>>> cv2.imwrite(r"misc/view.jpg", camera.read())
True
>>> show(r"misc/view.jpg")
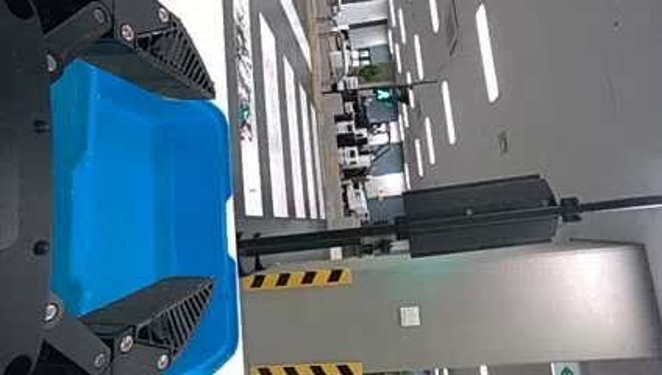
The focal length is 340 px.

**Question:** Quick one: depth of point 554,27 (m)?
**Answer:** ~2.92 m

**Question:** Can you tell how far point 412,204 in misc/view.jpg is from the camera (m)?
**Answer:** ~1.73 m

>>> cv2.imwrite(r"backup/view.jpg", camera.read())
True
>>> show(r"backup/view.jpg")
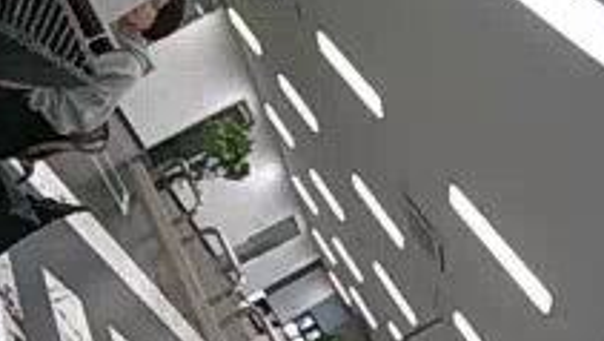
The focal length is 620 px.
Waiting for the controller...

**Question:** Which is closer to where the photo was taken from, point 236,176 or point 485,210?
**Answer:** point 485,210

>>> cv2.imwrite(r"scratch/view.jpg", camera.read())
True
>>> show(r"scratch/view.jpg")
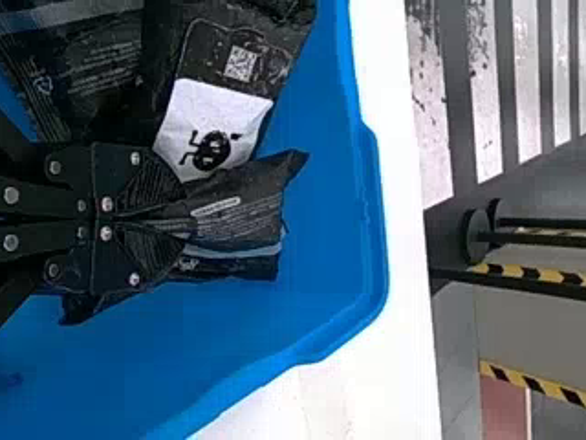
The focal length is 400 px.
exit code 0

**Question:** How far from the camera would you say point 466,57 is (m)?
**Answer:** ~2.13 m

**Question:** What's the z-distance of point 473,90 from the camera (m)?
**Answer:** ~2.21 m

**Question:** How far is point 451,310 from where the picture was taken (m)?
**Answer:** ~2.12 m

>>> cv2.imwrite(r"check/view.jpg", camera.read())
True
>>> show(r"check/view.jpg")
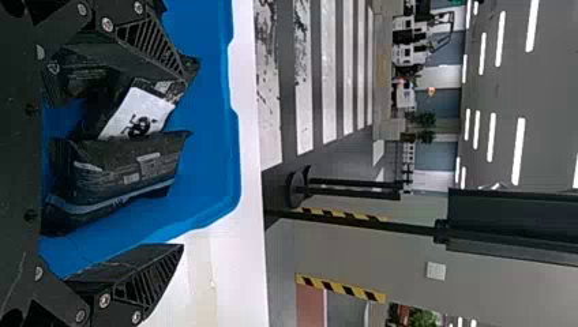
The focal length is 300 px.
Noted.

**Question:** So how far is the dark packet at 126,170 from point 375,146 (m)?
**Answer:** ~6.84 m

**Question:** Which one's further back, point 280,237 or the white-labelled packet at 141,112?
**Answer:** point 280,237

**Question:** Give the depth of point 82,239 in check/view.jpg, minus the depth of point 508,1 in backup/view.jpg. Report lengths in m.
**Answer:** -2.98 m

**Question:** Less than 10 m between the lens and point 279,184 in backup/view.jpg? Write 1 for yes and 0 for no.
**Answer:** 1

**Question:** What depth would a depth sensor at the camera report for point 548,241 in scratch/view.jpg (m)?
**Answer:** ~1.95 m

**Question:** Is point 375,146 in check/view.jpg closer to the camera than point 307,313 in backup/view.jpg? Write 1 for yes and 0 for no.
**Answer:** 1

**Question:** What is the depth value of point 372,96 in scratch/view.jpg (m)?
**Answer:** ~0.36 m

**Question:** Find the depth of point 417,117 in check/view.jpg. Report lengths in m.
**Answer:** ~10.11 m

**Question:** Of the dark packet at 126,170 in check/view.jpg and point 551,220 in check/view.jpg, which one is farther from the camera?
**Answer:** point 551,220 in check/view.jpg

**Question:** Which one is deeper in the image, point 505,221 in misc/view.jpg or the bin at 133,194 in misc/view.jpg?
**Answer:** point 505,221 in misc/view.jpg

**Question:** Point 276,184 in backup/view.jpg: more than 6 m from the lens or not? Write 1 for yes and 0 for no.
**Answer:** 1

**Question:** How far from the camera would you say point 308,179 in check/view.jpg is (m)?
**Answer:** ~2.86 m

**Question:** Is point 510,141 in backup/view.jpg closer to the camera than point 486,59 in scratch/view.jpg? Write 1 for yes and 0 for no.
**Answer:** 0

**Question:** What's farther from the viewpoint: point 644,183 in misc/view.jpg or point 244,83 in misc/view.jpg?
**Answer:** point 244,83 in misc/view.jpg

